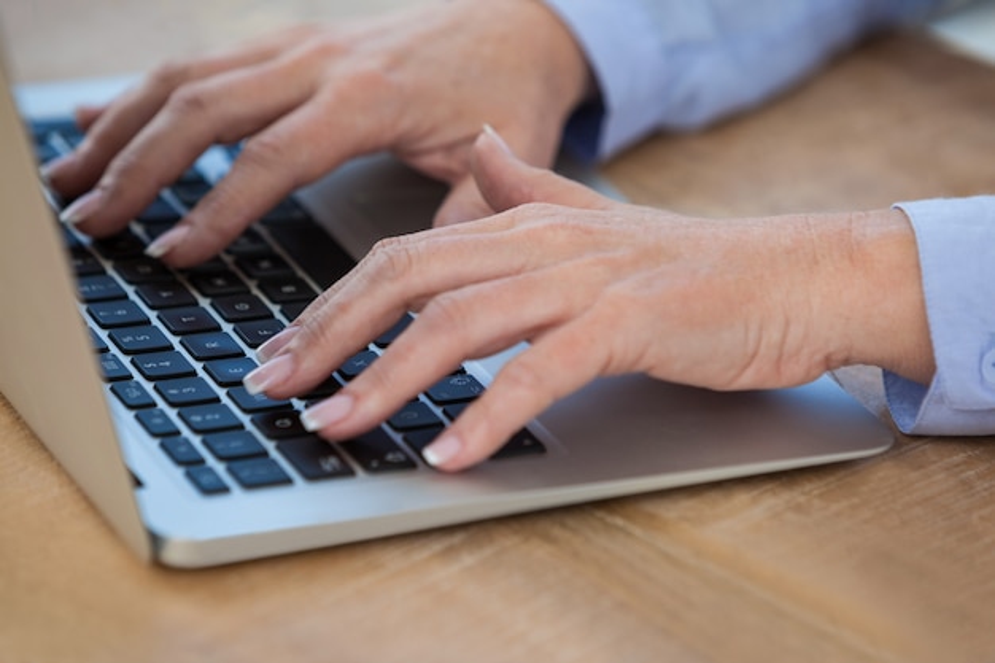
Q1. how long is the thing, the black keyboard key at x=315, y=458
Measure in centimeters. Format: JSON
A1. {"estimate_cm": 2.4}

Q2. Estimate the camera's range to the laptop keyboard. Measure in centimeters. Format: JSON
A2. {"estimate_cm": 70.6}

